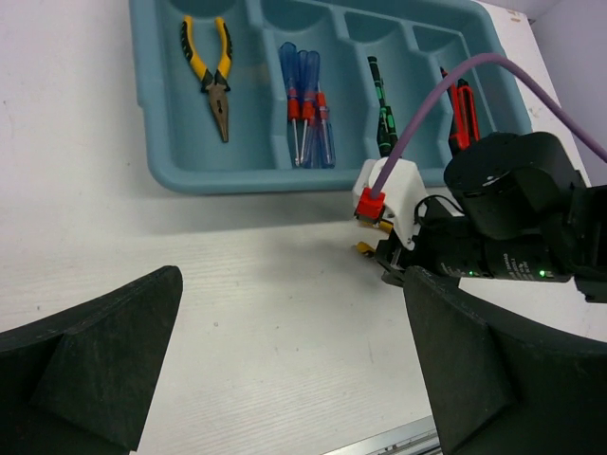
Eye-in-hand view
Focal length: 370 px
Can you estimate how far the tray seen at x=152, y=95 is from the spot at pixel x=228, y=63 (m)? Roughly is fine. Roughly 0.15 meters in a straight line.
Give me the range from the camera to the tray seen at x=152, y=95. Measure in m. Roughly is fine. Approximately 0.31 meters.
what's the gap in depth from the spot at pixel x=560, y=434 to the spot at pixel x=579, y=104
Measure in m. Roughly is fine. Around 0.69 meters, I think.
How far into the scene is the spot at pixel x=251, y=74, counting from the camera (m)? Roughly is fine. Estimated at 0.43 meters.
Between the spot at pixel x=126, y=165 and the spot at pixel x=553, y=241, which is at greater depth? The spot at pixel x=126, y=165 is the more distant one.
